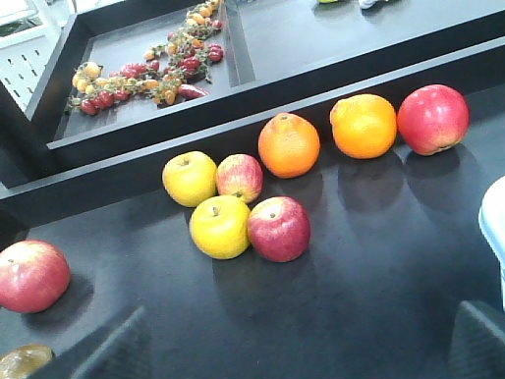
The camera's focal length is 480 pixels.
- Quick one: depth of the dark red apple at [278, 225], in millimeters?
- It's about 572 mm away.
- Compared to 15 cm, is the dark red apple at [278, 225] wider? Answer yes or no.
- No
